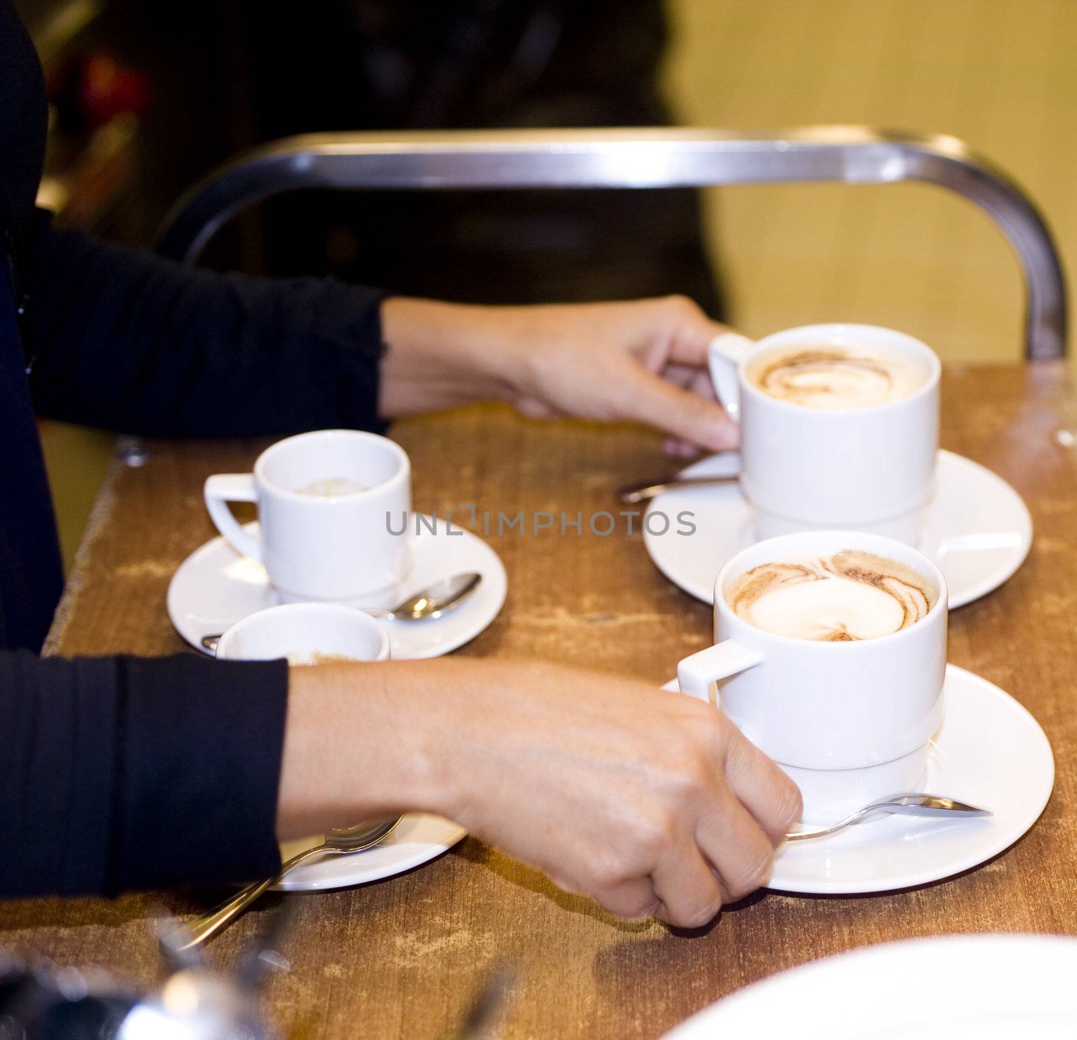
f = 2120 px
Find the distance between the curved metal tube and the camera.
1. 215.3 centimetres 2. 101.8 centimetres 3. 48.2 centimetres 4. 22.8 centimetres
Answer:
2
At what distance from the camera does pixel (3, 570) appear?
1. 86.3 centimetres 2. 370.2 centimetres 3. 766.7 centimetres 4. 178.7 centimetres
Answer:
1
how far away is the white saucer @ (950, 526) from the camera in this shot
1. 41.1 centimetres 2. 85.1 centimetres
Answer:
2
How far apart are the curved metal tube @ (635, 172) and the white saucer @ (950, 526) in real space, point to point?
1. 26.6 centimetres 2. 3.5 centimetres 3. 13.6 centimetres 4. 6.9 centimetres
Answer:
1
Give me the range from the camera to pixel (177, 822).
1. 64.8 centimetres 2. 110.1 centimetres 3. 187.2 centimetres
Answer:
1
